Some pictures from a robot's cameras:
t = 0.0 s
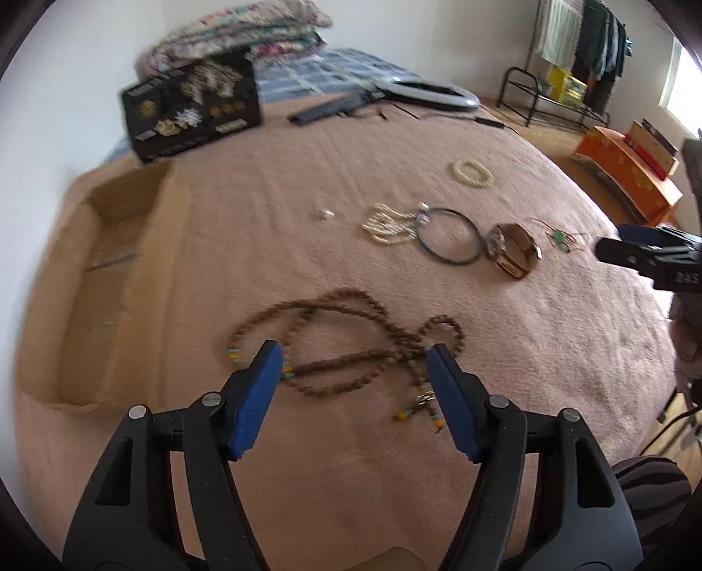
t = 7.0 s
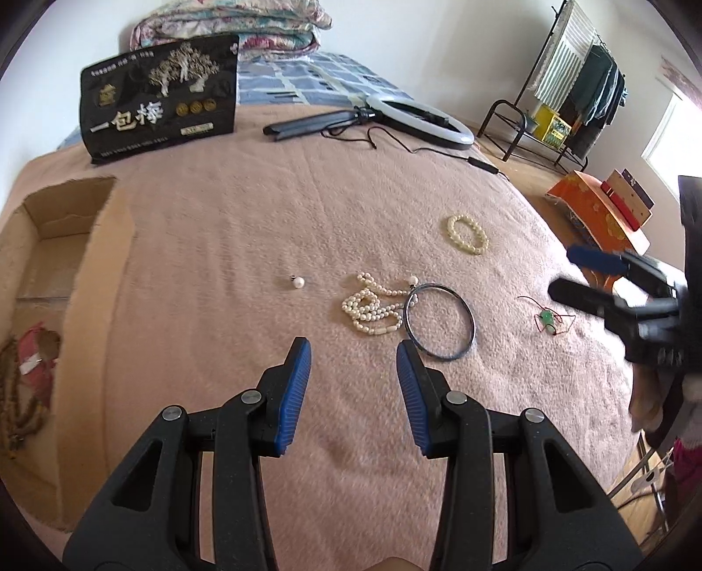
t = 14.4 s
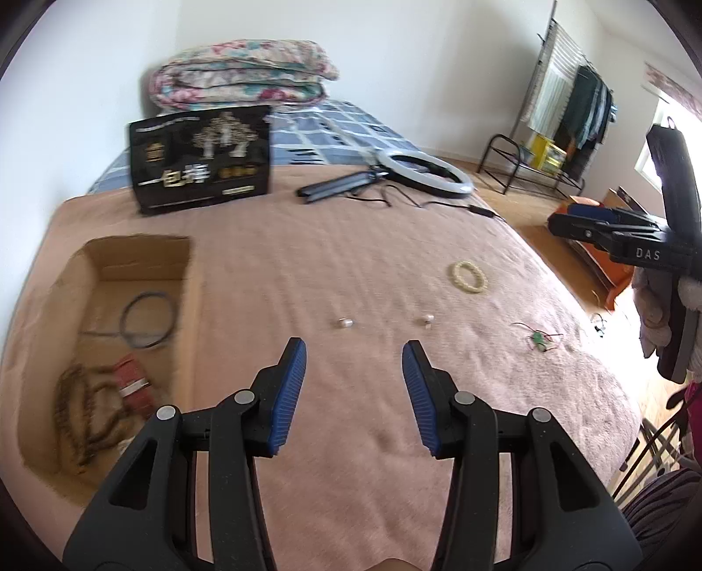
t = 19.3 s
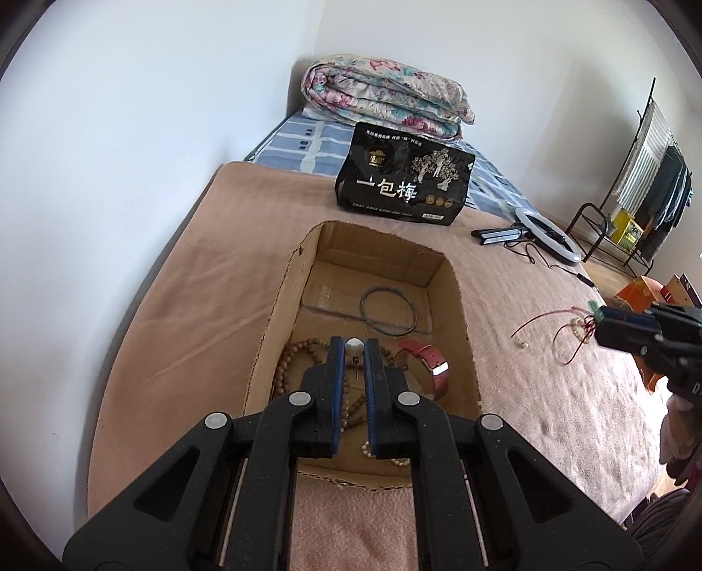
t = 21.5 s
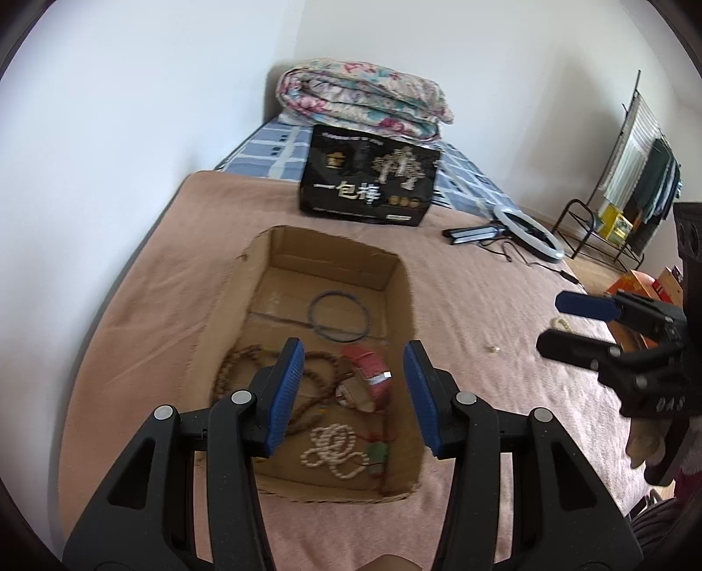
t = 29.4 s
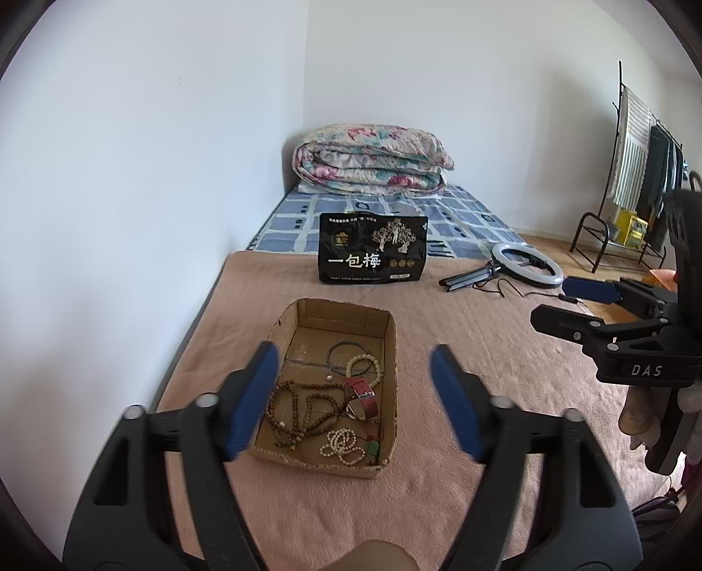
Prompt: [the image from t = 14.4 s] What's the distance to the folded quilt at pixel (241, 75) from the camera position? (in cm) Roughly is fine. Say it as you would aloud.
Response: seventy-five centimetres

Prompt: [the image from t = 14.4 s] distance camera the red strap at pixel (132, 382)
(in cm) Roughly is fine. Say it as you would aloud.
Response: thirteen centimetres

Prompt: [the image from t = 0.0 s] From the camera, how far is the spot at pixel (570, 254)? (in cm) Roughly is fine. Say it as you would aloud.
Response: twenty-four centimetres

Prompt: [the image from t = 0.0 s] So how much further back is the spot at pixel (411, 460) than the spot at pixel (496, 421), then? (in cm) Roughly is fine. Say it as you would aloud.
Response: eight centimetres

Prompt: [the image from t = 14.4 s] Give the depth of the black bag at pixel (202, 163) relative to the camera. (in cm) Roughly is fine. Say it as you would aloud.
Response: thirty-four centimetres

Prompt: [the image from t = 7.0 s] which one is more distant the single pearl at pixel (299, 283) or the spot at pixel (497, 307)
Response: the spot at pixel (497, 307)

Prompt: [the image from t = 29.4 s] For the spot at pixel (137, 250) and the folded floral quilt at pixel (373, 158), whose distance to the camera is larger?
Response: the folded floral quilt at pixel (373, 158)

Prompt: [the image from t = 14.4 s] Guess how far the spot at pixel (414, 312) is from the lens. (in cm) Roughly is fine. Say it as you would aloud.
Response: thirty-one centimetres

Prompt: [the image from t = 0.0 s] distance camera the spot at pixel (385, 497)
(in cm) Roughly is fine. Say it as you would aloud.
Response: thirteen centimetres

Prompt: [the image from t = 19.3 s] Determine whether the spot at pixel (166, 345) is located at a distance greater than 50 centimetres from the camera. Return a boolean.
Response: false

